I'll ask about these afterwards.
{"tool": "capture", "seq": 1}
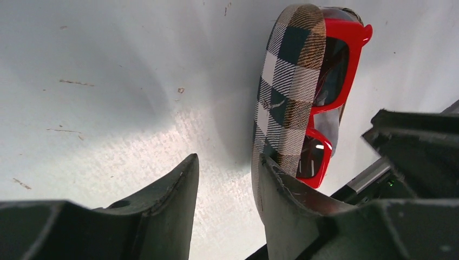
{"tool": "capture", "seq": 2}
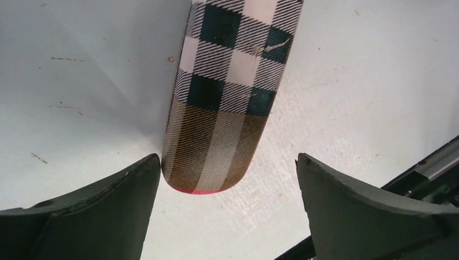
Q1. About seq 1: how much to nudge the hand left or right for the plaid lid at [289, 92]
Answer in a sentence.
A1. Taken left-right from the claw, the plaid lid at [289, 92] is located 3.2 centimeters right.

